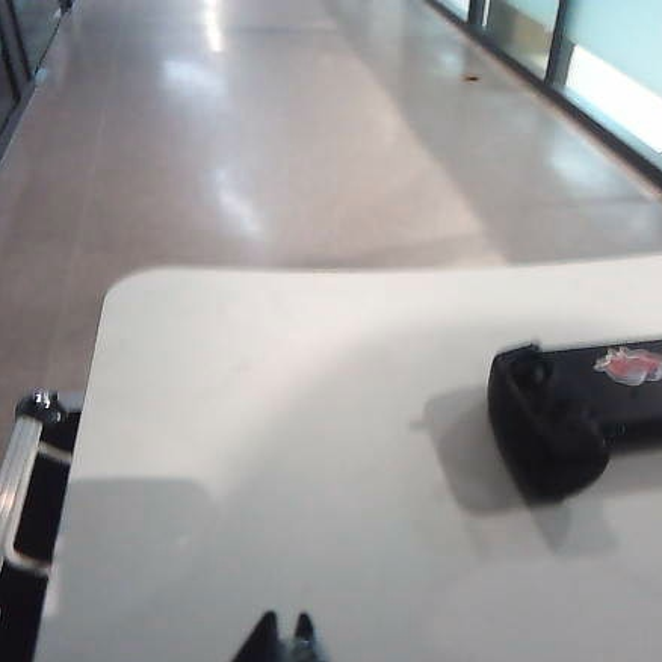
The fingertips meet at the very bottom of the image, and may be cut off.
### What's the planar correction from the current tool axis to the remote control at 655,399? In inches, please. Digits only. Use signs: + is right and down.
[7.9, 6.0]

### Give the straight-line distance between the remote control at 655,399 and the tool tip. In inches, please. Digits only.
15.6

